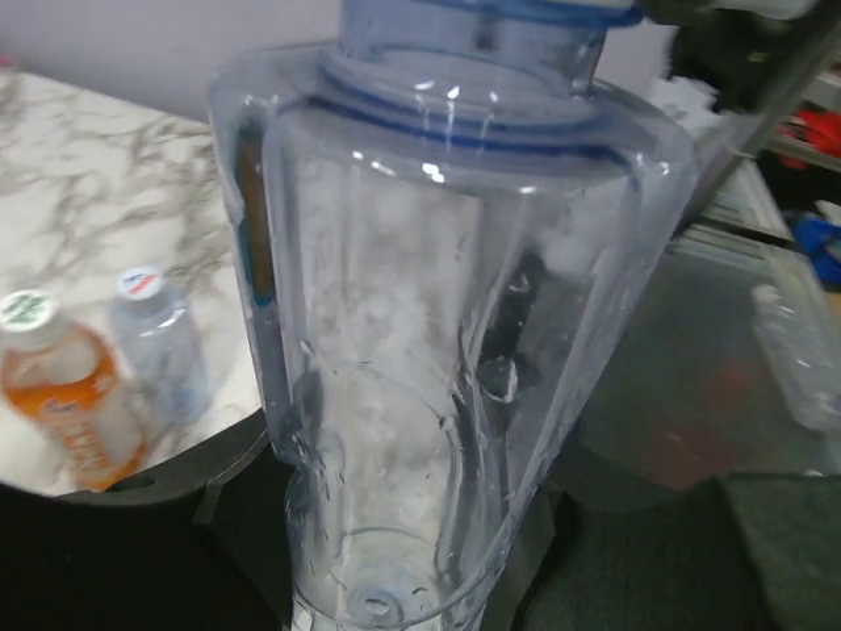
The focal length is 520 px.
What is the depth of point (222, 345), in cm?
54.8
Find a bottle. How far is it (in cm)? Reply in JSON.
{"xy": [59, 380], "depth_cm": 31.2}
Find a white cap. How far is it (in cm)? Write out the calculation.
Position in the image: (33, 325)
Edge pixels: (33, 289), (33, 350)
Span in the image = 350 − 289 = 61 px
Real span ≈ 3.4 cm
Depth = focal length × real span / span in the image = 520 × 3.4 / 61 = 29.0 cm
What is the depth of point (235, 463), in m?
0.085
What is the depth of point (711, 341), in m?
0.732
